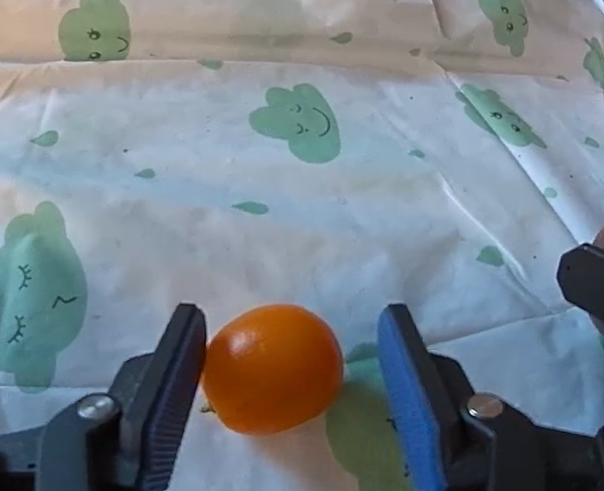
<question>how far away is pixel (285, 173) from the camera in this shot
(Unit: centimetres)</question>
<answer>About 20 centimetres.</answer>
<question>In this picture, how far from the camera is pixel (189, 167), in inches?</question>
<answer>About 8 inches.</answer>
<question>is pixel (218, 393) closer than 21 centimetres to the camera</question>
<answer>Yes.</answer>
